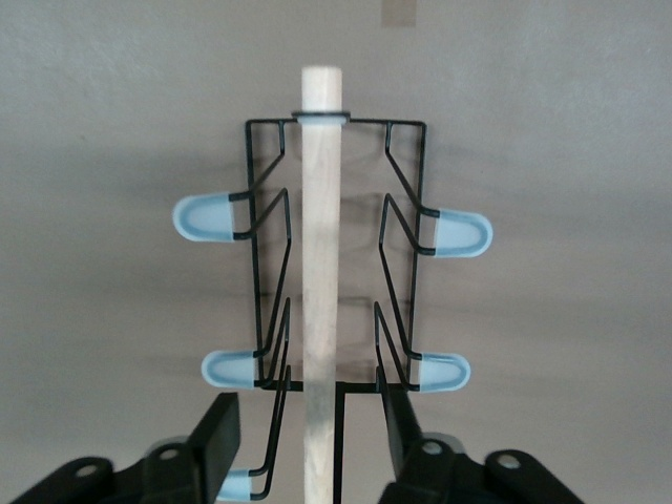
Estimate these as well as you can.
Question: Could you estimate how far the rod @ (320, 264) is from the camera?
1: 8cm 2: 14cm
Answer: 2: 14cm

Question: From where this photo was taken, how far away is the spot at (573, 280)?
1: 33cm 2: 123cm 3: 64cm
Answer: 1: 33cm

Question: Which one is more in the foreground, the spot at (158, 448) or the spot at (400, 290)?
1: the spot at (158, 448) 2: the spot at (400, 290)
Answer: 1: the spot at (158, 448)

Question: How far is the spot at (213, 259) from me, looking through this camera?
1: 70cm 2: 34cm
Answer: 2: 34cm

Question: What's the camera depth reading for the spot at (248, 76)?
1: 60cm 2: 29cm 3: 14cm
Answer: 2: 29cm

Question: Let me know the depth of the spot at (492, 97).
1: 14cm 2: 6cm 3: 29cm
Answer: 3: 29cm

